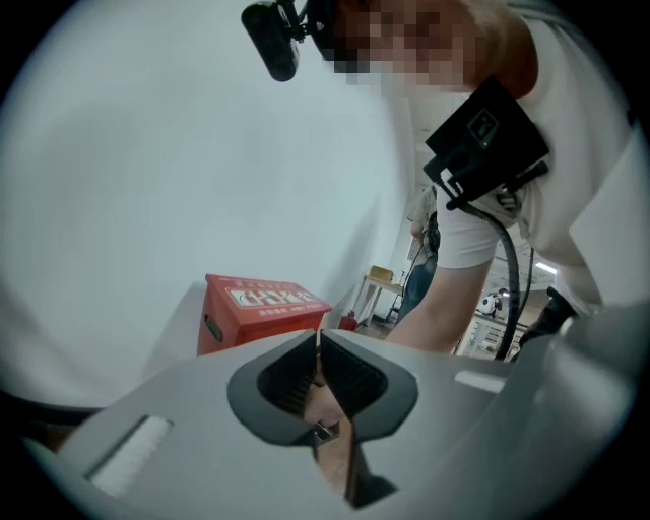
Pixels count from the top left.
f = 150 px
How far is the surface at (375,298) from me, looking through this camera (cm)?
Close to 185.9 cm.
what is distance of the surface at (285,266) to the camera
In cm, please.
That's 53.6 cm.
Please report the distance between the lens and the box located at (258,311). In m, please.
It's about 0.253 m away.
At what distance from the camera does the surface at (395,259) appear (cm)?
Close to 245.0 cm.
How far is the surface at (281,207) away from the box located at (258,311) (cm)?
Close to 32.6 cm.
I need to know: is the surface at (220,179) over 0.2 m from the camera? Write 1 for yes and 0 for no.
1
